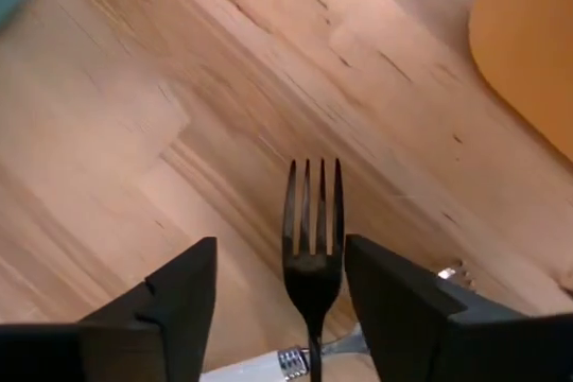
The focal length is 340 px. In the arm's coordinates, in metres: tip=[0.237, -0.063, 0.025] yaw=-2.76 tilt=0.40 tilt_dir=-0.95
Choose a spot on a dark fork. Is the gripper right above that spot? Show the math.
Dark fork: pixel (312, 270)
Where the gripper would land: (282, 240)
Offset right in the image ≈ 0.010 m
Offset up in the image ≈ -0.009 m
Image right, in the arm's axes = (cos(yaw), sin(yaw)) = (cos(-2.76), sin(-2.76)) = (-0.928, -0.372)
Image up, in the arm's axes = (-sin(yaw), cos(yaw)) = (0.372, -0.928)
Move = offset right · image right + offset up · image up = 0.010 · (-0.928, -0.372) + (-0.009) · (0.372, -0.928) = (-0.013, 0.005) m
Goal = tip + move = (0.237, -0.063) + (-0.013, 0.005) = (0.224, -0.058) m
Length of the move = √((-0.013)² + 0.005²) = 0.014 m
Lined up (within 0.02 m)? 0.014 < 0.02, so yes
